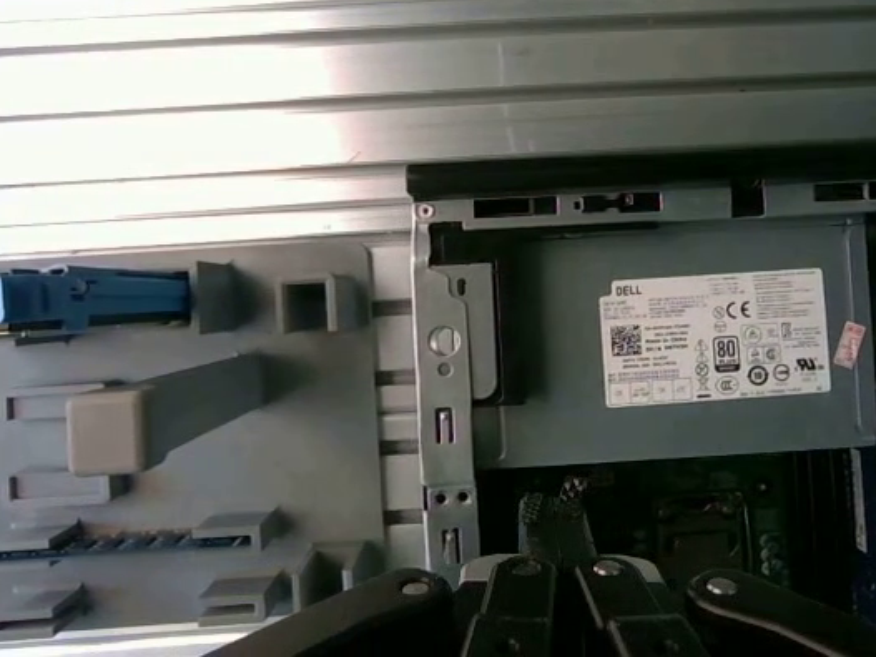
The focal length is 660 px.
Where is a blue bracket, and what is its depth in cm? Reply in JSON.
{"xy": [65, 300], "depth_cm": 23.8}
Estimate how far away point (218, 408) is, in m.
0.309
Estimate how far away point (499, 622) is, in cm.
8.9
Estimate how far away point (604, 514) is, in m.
0.356
